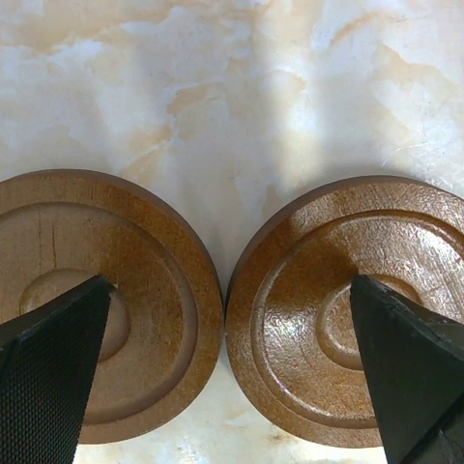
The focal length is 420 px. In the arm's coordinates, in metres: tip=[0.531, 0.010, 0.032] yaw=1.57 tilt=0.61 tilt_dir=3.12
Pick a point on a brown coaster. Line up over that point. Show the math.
Brown coaster: pixel (386, 227)
Going straight down, the gripper lands at: (229, 286)
Gap right in the picture: about 0.054 m
Gap up in the picture: about 0.021 m
Picture right, in the arm's axes = (cos(yaw), sin(yaw)) = (cos(1.57), sin(1.57)) = (0.001, 1.000)
Picture up, in the arm's axes = (-sin(yaw), cos(yaw)) = (-1.000, 0.001)
Move = gap right * picture right + gap up * picture up = 0.054 * (0.001, 1.000) + 0.021 * (-1.000, 0.001) = (-0.021, 0.054) m
Target = tip + move = (0.531, 0.010) + (-0.021, 0.054) = (0.510, 0.064) m
Length of the move = sqrt((-0.021)^2 + 0.054^2) = 0.058 m
Lined up before the move (within 0.02 m)? 0.058 >= 0.02, so no
